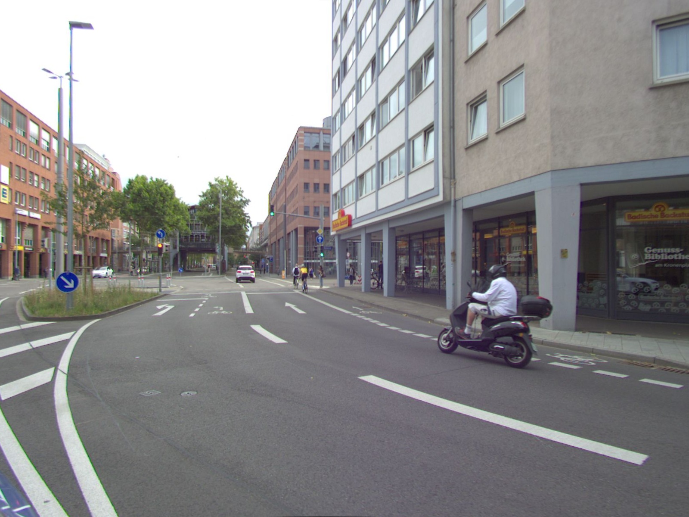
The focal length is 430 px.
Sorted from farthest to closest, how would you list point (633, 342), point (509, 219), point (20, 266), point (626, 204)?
point (20, 266), point (509, 219), point (626, 204), point (633, 342)

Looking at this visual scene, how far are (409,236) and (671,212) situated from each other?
15.2m

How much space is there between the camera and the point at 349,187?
27603 mm

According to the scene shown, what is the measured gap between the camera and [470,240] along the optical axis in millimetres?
14509

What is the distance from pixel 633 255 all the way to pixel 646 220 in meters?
2.38

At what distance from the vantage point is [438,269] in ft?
87.8

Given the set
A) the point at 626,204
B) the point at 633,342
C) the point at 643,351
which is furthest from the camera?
the point at 626,204

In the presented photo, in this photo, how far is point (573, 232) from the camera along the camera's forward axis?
10204 mm

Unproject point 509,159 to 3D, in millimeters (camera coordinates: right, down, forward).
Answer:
(4541, -2663, 12025)

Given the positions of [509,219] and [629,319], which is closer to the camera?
[629,319]

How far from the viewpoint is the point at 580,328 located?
6.36 meters

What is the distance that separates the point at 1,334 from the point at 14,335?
522mm

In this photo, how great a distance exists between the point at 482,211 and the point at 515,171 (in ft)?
12.8

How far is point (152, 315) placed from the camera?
13.8 metres

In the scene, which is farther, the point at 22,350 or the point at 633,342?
the point at 633,342

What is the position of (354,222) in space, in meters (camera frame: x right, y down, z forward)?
(0.56, -2.09, 25.76)

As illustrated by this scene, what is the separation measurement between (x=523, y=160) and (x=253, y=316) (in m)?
8.96

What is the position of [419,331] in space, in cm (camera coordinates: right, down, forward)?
(186, 179, 1083)

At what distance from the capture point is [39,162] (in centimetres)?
6039

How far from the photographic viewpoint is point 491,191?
1286 centimetres

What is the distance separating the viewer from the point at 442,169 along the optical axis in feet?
49.1

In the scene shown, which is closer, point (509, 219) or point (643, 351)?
point (643, 351)

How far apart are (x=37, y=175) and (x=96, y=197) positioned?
54.9 metres
